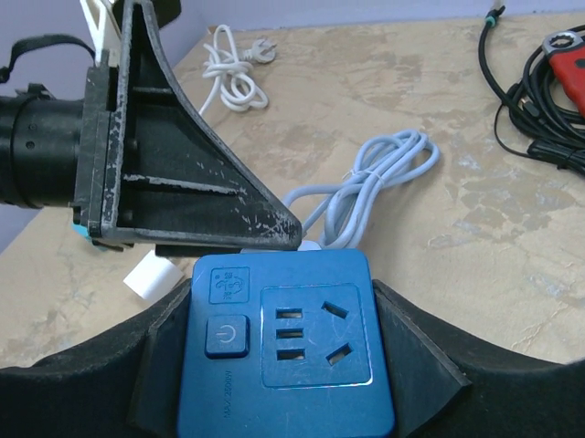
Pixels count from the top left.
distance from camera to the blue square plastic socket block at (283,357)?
Roughly 4.5 inches.
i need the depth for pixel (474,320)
Roughly 11.0 inches.
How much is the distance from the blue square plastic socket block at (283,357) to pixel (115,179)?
Roughly 3.6 inches.
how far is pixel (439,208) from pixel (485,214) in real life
Roughly 1.5 inches.
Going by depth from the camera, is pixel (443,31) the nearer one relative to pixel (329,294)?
No.
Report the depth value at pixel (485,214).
Roughly 12.8 inches.
